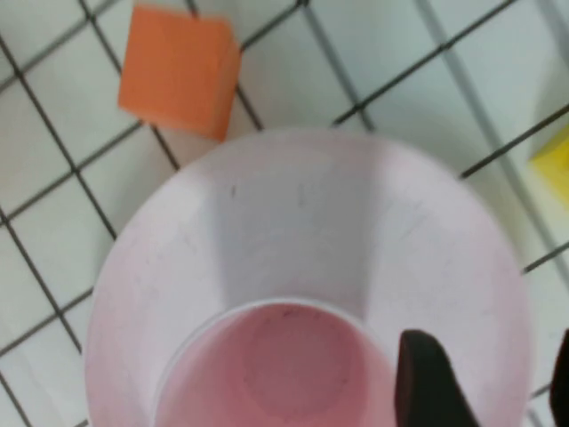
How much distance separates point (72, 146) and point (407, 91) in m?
0.193

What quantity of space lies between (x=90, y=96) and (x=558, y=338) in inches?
11.52

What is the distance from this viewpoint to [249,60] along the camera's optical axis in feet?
0.981

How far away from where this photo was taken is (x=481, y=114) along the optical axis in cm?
28.9

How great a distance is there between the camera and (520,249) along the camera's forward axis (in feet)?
0.955

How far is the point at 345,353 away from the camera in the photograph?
28.7 cm

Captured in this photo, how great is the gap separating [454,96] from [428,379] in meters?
0.232

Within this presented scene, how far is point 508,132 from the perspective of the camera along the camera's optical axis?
0.288 meters

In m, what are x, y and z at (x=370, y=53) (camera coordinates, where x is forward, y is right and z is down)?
(0.292, 0.050, -0.090)

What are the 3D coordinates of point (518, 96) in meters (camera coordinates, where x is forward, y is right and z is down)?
(0.286, 0.127, -0.065)

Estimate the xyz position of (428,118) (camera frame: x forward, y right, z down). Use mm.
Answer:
(292, 82, -55)

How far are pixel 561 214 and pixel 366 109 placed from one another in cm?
11.7

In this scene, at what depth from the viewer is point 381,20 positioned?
289 mm

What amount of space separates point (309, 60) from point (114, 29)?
0.113 meters

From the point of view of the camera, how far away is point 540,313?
0.291 m

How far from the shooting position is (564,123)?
28.5 cm

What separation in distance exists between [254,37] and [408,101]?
3.59 inches

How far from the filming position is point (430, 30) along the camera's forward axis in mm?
287
